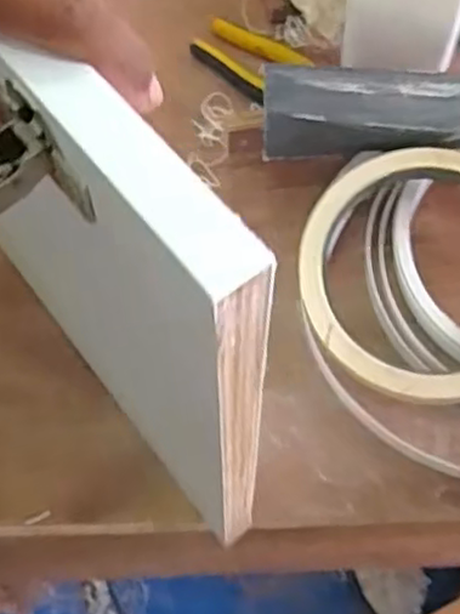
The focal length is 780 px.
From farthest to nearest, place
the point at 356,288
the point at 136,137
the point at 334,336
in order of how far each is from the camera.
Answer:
the point at 356,288 → the point at 334,336 → the point at 136,137

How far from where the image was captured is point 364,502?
1.775 feet

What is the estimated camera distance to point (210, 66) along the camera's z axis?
683 mm

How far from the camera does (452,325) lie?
0.569 meters

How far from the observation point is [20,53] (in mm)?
248

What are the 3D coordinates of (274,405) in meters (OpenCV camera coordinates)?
(0.032, 0.069, 0.559)

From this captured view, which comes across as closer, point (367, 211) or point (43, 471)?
point (43, 471)

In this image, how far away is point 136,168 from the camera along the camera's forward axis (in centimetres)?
23.1

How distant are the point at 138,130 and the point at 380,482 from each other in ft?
1.238

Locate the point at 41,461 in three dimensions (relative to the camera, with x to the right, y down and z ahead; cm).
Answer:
(-12.9, 10.6, 56.2)

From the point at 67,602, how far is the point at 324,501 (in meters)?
0.844

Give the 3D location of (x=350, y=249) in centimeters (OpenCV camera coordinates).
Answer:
(9.6, -4.6, 61.9)

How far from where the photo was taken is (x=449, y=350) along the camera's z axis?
565mm

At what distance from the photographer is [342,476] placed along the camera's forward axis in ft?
1.792

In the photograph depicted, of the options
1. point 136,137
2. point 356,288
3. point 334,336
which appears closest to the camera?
point 136,137

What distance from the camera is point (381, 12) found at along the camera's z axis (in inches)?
23.81

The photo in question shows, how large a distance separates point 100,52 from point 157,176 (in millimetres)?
48

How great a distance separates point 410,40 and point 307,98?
0.418 ft

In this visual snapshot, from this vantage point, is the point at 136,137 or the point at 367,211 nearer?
the point at 136,137

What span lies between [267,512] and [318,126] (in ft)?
0.899

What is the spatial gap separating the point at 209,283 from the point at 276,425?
0.355 metres

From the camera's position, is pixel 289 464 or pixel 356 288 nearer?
pixel 289 464

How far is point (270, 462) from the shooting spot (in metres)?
0.545
